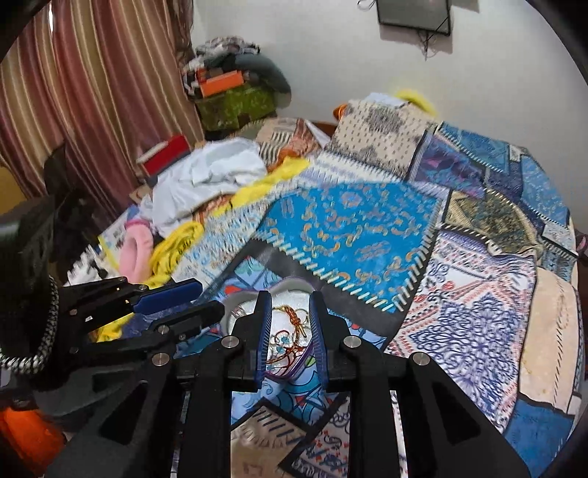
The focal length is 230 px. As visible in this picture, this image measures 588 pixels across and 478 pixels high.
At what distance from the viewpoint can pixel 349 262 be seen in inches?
10.38

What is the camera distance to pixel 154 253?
0.539m

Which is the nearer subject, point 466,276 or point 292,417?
point 292,417

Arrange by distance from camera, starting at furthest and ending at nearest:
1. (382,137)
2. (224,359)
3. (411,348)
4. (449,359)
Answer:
(382,137) > (411,348) > (449,359) > (224,359)

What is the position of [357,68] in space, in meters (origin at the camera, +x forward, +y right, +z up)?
(1.030, 0.429, 1.062)

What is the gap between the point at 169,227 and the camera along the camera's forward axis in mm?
619

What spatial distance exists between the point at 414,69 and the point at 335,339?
1430mm

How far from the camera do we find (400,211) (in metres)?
0.302

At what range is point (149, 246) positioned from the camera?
1.851 ft

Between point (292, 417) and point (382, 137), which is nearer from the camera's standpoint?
point (292, 417)

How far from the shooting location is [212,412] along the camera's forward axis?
0.157ft

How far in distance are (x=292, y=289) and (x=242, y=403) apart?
0.416 feet

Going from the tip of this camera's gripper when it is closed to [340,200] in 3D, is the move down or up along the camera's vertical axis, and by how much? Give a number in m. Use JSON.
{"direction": "up", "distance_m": 0.098}

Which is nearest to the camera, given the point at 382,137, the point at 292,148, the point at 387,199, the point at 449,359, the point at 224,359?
the point at 224,359

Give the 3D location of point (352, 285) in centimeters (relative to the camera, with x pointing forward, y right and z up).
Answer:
(24.5, 7.4, -4.7)

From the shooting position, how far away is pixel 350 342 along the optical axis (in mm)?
76

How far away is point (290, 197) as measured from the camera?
32.7 cm

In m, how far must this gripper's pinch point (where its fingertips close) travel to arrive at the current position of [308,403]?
0.094

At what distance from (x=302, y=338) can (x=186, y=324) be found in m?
0.105

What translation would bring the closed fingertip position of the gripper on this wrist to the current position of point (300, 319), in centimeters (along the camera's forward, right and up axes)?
(7.6, 1.2, -3.4)

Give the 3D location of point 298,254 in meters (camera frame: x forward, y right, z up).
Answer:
(0.272, 0.015, -0.013)

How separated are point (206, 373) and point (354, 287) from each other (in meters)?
0.208

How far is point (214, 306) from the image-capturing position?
0.145 meters

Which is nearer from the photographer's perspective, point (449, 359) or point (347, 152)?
point (449, 359)

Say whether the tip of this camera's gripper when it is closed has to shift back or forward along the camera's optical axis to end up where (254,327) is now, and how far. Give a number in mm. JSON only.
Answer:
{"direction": "back", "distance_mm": 38}

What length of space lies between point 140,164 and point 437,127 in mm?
1245

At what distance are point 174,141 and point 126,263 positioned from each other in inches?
27.91
